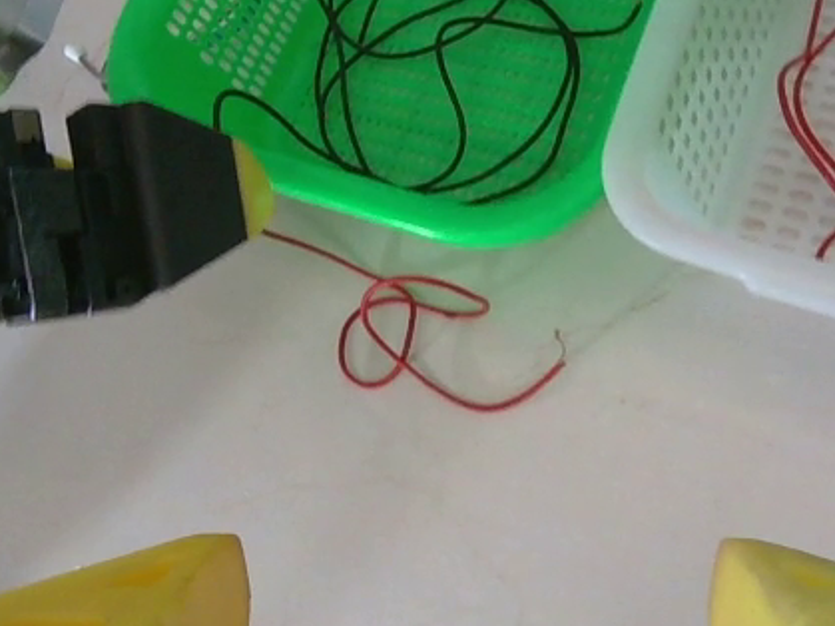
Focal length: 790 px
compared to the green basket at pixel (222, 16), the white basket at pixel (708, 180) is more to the right in this shot.
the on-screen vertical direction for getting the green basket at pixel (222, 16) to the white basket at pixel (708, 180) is down
